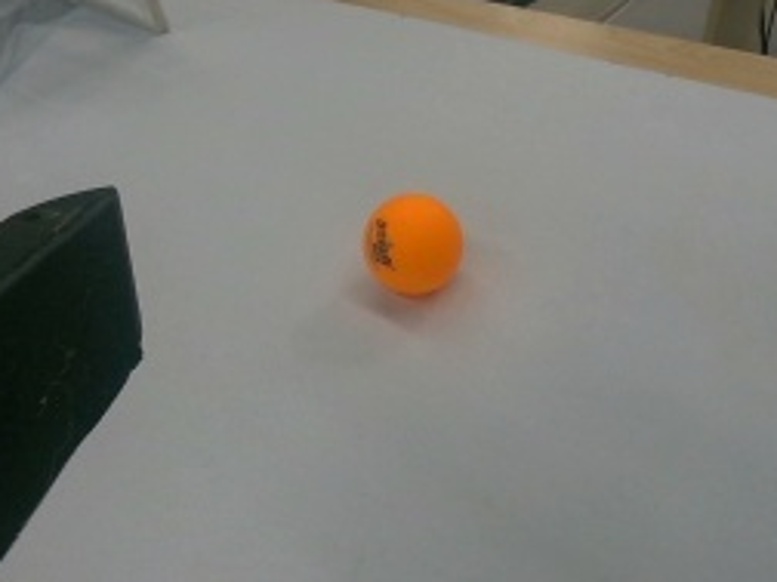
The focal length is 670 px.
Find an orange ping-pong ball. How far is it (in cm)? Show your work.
Pixel: (411, 244)
Endpoints: (411, 195), (411, 294)
Size in pixels = 294 - 195 = 99 px
Real size ≈ 3.8 cm
Depth = focal length · real size / size in pixels = 670 · 3.8 / 99 = 25.7 cm
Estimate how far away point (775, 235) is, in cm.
29.0
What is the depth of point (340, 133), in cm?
37.8
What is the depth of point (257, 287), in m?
0.283
